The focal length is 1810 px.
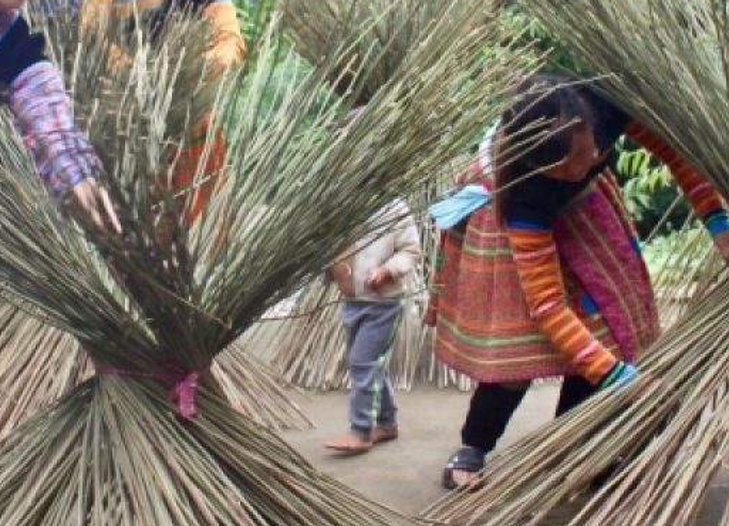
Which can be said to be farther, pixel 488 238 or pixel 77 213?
pixel 488 238

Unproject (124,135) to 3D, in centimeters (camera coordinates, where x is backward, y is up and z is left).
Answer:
(-245, 17, 33)

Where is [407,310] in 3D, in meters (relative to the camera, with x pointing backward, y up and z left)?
(-5.06, -0.13, -0.12)

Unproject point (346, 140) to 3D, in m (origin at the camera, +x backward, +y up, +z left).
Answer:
(-2.69, 0.18, 0.03)

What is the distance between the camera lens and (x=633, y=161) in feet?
26.0

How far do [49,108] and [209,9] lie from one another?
38.3 inches

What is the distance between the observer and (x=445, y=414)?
4695mm

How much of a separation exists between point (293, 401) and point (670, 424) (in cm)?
162

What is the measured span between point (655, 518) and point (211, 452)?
0.97m

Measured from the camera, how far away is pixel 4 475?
2.67m

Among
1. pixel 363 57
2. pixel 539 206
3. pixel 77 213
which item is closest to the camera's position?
pixel 77 213

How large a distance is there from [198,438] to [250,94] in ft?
1.78

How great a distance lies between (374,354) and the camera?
4287mm

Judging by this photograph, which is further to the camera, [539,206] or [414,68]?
[539,206]

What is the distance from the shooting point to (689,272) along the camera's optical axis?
4404 millimetres

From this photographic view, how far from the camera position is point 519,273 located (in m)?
3.65

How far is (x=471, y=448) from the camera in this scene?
3900 millimetres

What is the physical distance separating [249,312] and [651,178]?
11.0 feet

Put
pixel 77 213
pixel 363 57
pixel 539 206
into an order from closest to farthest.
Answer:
pixel 77 213 → pixel 363 57 → pixel 539 206

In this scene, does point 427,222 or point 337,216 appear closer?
point 337,216

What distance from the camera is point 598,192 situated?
12.4 ft

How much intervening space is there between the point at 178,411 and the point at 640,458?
103 centimetres

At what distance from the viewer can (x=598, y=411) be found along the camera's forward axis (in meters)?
3.44
